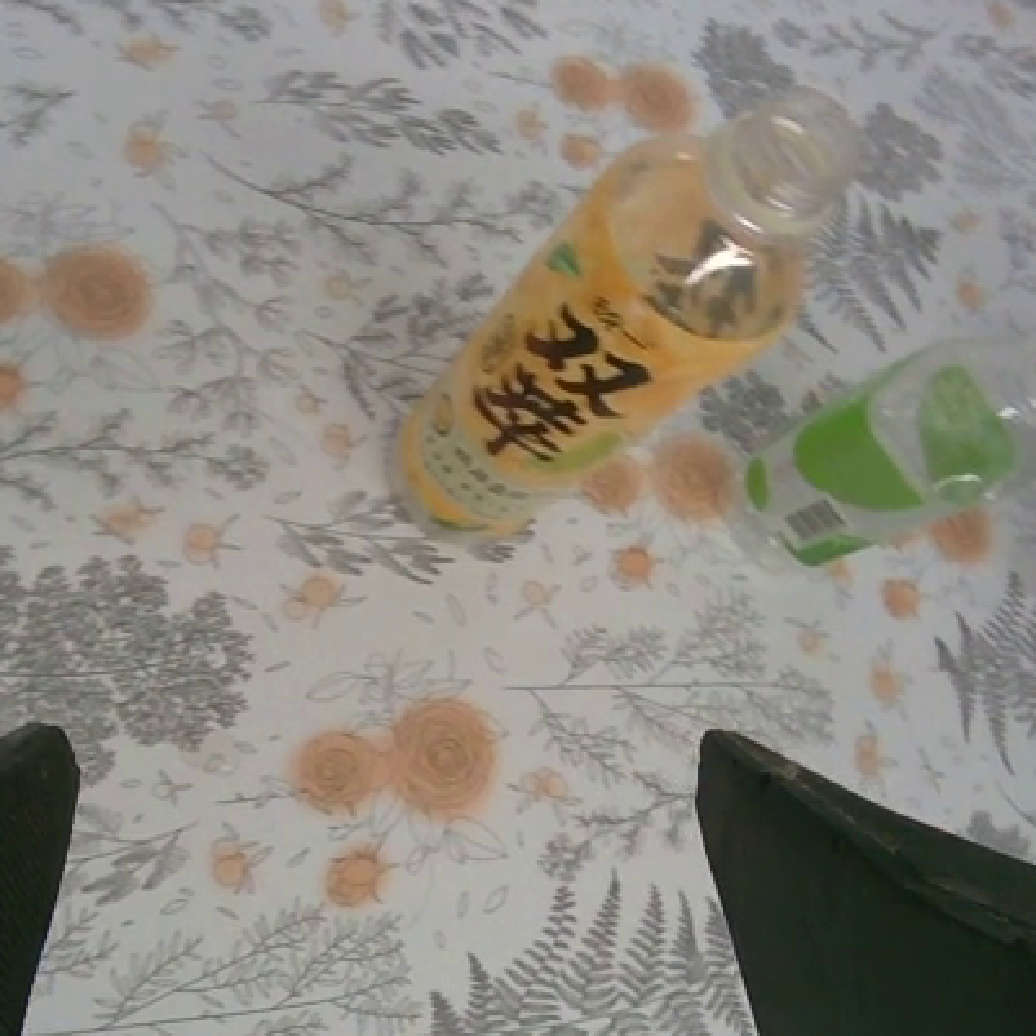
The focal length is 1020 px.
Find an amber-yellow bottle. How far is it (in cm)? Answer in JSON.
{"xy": [667, 282], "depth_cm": 24.3}
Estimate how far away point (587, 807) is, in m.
0.399
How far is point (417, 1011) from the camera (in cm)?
36.3
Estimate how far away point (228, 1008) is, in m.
0.345
